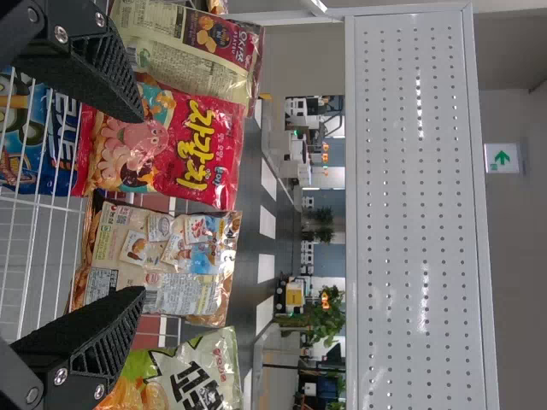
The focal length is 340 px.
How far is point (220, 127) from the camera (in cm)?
49.9
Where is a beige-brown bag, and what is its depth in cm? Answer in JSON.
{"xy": [158, 266], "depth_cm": 44.4}
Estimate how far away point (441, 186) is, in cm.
47.0
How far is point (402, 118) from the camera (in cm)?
49.3
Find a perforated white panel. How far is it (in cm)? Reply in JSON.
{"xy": [419, 205], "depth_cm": 47.1}
